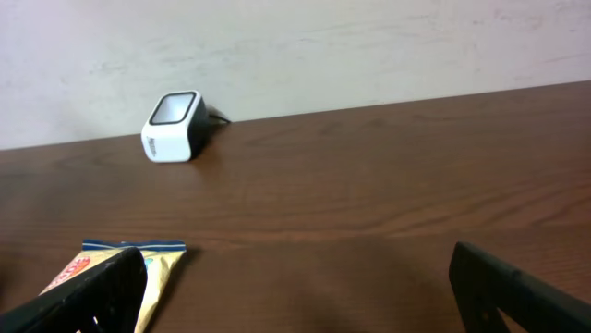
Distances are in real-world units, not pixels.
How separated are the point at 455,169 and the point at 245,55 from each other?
1.302 feet

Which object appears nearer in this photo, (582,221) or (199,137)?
(582,221)

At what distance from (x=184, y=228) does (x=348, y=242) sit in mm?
199

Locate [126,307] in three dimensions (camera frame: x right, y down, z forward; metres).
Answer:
(-0.046, 0.039, 0.082)

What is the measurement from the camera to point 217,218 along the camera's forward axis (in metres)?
0.370

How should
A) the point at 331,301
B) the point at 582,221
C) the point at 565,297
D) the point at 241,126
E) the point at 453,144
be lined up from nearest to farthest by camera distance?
the point at 565,297 → the point at 331,301 → the point at 582,221 → the point at 453,144 → the point at 241,126

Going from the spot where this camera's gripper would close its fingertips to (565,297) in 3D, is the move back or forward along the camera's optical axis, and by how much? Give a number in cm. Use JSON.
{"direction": "back", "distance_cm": 3.2}

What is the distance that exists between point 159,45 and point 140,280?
558 mm

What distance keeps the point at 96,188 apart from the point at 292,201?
0.330 metres

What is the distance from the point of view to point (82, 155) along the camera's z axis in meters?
0.590

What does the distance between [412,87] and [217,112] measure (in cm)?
38.4

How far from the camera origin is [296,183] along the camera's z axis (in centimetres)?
40.8

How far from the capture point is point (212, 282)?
0.291m

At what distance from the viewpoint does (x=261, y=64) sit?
0.555 m

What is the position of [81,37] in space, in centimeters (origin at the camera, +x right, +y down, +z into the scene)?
(-38.9, -23.5, 54.6)

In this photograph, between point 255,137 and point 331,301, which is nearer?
point 331,301

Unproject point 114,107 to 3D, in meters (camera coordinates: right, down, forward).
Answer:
(-0.369, -0.119, 0.618)

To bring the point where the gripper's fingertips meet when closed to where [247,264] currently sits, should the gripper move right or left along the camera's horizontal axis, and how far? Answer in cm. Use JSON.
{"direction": "left", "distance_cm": 4.6}

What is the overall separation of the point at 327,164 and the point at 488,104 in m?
0.324

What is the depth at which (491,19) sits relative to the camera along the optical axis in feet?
1.633

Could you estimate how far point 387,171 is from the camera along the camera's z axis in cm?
40.1

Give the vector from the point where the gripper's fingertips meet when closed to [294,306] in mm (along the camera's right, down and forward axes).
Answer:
(1, 87, 162)

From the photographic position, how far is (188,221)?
1.230 ft

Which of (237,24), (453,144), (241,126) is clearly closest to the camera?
(453,144)

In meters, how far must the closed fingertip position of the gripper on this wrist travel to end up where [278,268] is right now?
0.210

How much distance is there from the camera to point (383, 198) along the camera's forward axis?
35.7cm
